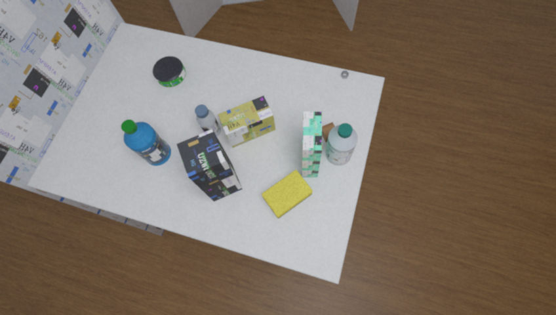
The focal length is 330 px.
Question: Which is nearest the camera out of the spot at [304, 170] and the spot at [436, 251]?
Answer: the spot at [304, 170]

Question: distance camera the bottle at [341, 144]
In centimetres, please.
Answer: about 71.2 centimeters

Question: does the box at [247, 121] exceed 32 centimeters in distance from the camera
Answer: yes

